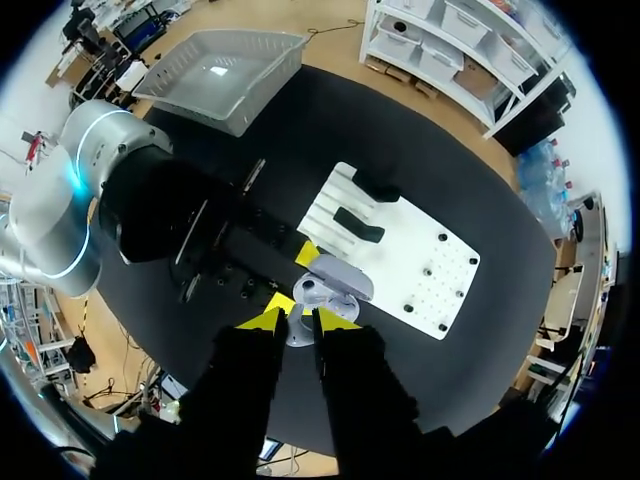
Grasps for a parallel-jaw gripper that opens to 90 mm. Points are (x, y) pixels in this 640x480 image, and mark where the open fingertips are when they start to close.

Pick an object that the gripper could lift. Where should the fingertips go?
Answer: [[348, 240], [362, 213]]

